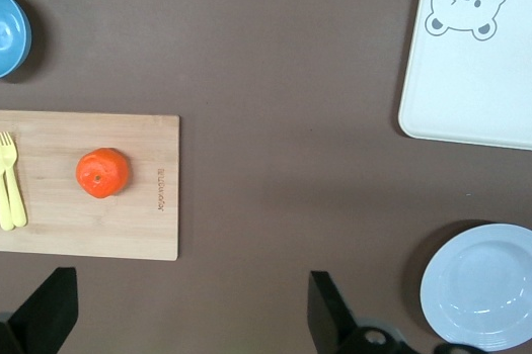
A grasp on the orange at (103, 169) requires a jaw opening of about 7.5 cm.
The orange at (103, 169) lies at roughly 56.5 cm from the camera.
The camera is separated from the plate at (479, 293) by 63.8 cm.
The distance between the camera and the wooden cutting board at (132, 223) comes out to 63.7 cm.
